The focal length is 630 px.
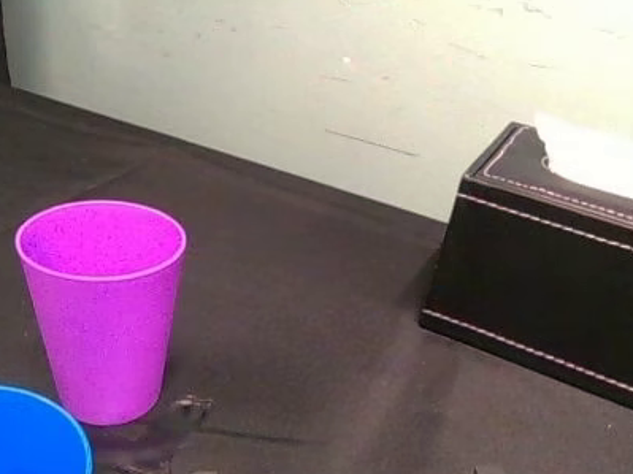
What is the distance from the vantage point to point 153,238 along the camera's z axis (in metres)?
0.272

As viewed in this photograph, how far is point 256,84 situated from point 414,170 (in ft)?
0.759

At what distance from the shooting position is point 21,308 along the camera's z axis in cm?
32.4

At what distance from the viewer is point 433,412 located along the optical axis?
0.983 feet

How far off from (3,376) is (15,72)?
85.0 cm

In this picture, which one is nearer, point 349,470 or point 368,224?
point 349,470

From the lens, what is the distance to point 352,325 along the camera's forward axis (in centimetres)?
35.4

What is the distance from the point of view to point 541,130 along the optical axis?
35.6cm

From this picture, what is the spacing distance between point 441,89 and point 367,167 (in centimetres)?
13.1

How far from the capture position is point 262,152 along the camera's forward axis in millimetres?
847

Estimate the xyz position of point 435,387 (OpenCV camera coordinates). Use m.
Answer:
(0.061, 0.078, 0.317)

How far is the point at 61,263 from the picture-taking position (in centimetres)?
26.6

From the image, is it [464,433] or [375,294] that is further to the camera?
[375,294]

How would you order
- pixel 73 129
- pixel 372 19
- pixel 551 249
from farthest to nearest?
pixel 372 19, pixel 73 129, pixel 551 249

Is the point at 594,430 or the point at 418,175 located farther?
the point at 418,175

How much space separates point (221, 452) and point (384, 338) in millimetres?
125

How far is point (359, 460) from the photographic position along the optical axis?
265 millimetres

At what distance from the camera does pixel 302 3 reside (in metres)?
0.753

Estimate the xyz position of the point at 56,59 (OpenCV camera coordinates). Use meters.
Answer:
(-0.387, -0.263, 0.946)

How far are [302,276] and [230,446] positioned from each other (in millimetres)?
150

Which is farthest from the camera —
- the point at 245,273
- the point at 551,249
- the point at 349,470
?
the point at 245,273

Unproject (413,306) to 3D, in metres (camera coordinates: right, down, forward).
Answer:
(0.059, 0.043, 0.381)

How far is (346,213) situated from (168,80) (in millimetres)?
490
